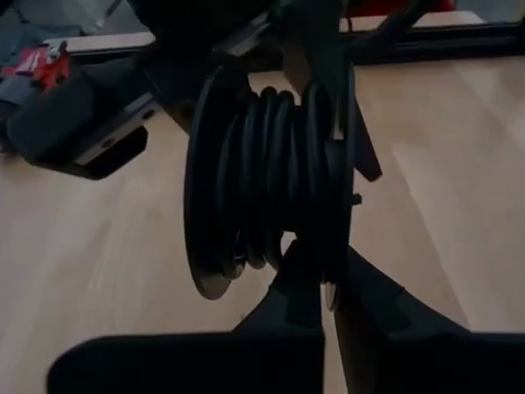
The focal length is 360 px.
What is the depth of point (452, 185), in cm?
31.3
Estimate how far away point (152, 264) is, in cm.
26.6
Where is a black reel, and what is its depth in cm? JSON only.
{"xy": [269, 181], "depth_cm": 9.5}
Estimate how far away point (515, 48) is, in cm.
48.3
